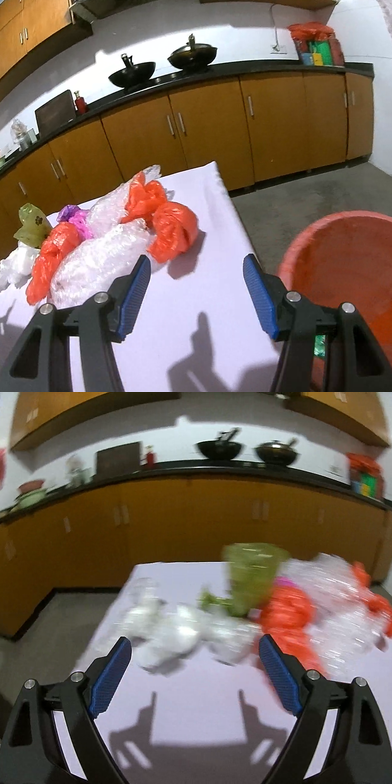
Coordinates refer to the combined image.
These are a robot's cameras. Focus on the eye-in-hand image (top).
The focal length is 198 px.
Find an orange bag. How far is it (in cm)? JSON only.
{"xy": [172, 235], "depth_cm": 22.0}
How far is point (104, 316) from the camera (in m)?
0.065
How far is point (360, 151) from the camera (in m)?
1.117
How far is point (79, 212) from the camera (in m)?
0.340
